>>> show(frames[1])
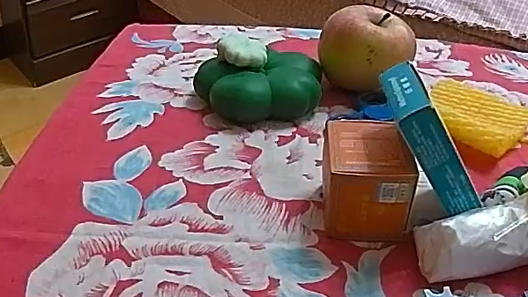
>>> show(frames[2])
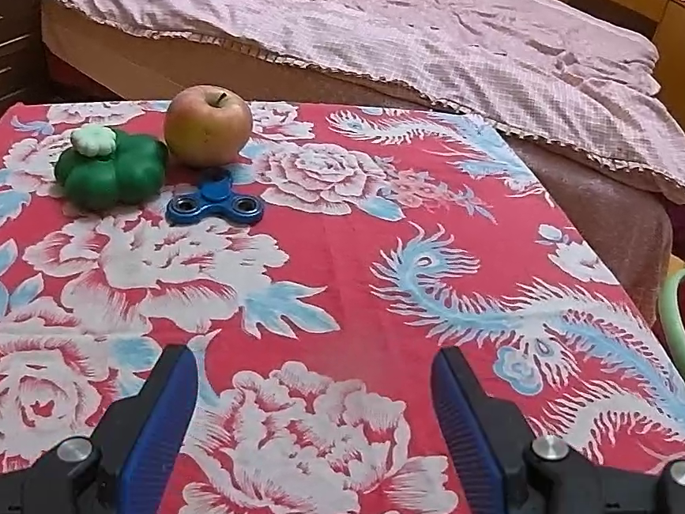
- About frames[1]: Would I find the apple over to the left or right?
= right
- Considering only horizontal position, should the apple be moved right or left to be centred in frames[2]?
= right
